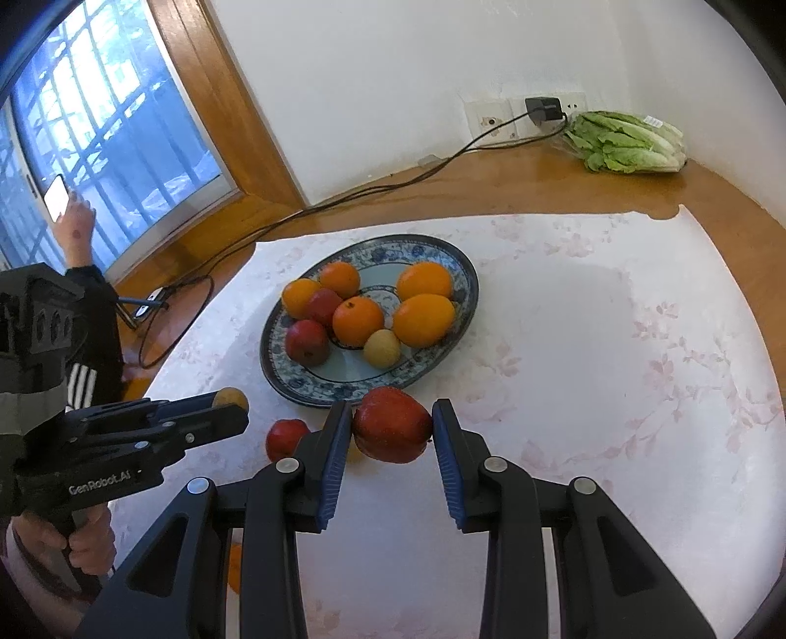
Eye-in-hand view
From the camera's point of view, does the blue-patterned plate at [380, 260] need to move closer or farther to get to the red fruit at [391, 426]?
Closer
does moving the yellow fruit at [383, 349] to the red fruit at [391, 426] mean bringing it closer to the camera or farther from the camera?
Closer
Is the red fruit at [391, 426] less broad than 6 centimetres? Yes or no?
Yes
If the gripper fingers can only open to 4 centimetres, is the yellow fruit at [383, 349] too wide to fit between them? Yes or no?
No
The red fruit at [391, 426] stays where it is. Does the blue-patterned plate at [380, 260] need to move up or down in the image to get there?
Down
